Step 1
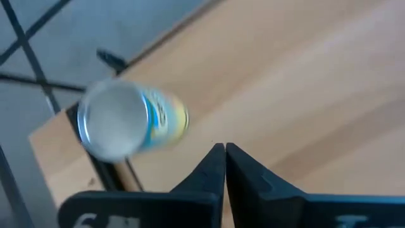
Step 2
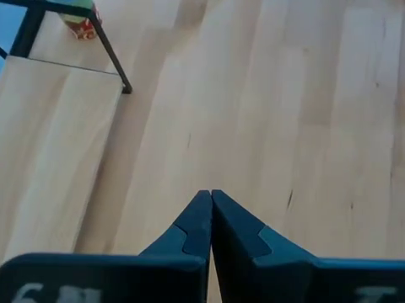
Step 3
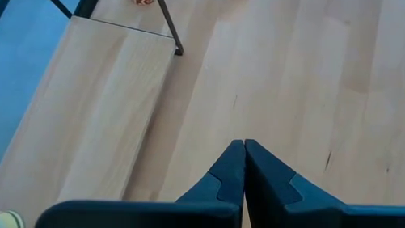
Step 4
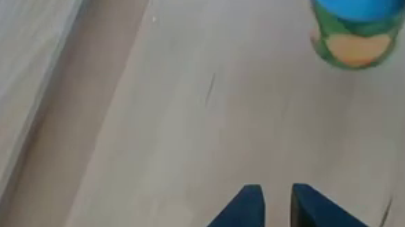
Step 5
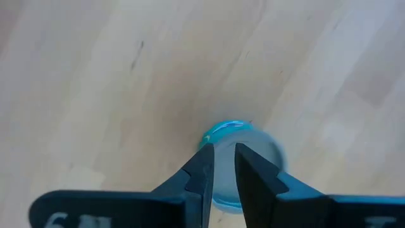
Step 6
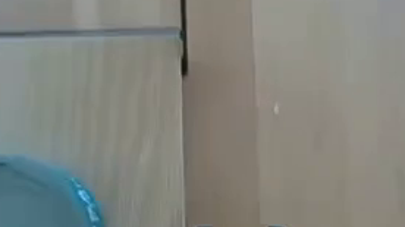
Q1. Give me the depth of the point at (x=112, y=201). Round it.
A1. 20 cm.

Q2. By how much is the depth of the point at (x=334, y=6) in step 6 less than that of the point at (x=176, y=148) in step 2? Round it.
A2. 17 cm.

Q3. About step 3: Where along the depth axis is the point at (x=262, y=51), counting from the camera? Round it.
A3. 46 cm.

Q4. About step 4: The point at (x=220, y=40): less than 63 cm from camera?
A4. Yes.

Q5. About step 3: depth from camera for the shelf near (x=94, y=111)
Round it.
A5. 42 cm.

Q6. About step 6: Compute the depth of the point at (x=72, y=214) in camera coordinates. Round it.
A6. 18 cm.

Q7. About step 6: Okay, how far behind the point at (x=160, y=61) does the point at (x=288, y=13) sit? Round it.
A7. 5 cm.

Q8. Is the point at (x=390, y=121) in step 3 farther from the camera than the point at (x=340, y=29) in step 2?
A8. No.

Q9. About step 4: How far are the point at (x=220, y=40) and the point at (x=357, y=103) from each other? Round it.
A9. 13 cm.

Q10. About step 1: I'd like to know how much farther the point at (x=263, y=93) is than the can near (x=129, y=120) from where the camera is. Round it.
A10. 7 cm.

